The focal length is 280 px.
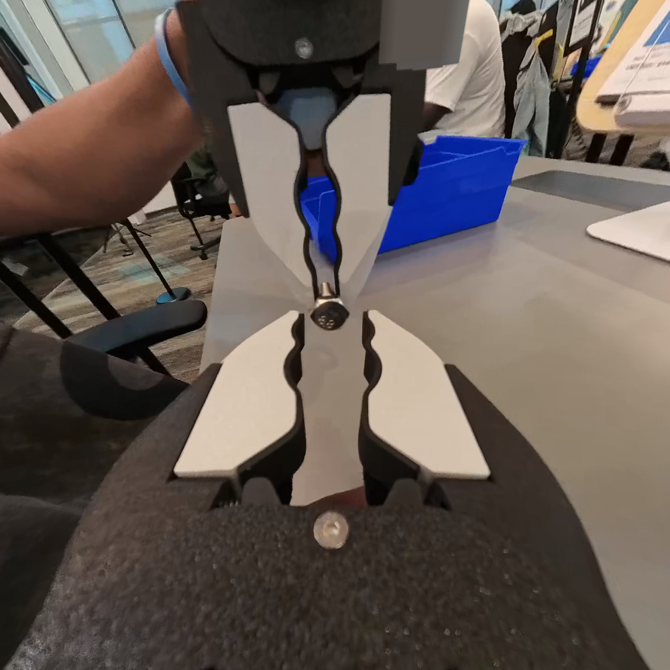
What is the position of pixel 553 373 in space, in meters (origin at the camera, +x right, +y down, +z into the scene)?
(0.164, 0.029, 0.211)

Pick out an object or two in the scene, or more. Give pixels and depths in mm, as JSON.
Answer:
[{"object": "grey worktop", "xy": [507, 344], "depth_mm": 239}, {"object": "blue bin", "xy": [453, 195], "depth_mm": 384}]

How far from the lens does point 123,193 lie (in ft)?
0.877

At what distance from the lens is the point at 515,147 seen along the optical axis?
14.86 inches

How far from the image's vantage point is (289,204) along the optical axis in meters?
0.124

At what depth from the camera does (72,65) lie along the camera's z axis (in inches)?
134.85

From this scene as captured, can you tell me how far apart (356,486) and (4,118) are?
72.5cm

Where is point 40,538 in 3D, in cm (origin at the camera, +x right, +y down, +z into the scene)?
(-17.9, 12.4, 17.1)

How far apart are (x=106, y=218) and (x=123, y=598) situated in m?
0.365

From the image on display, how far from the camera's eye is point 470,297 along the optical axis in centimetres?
29.9

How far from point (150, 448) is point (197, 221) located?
14.371 ft

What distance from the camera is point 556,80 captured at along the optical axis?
1.046m

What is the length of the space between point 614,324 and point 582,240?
0.173 metres

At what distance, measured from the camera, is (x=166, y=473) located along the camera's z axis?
0.202 feet

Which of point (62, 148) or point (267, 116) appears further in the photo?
point (62, 148)

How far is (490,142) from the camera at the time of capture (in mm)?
414

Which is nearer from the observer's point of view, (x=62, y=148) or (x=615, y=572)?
(x=615, y=572)

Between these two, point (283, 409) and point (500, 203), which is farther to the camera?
point (500, 203)
